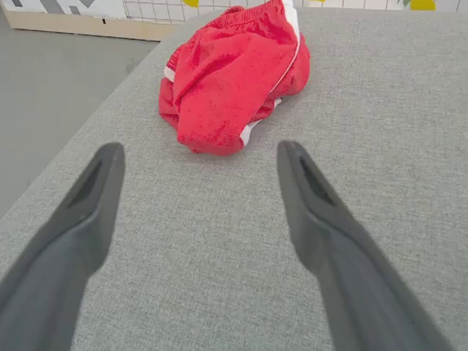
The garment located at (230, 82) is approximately 97 millimeters in width.
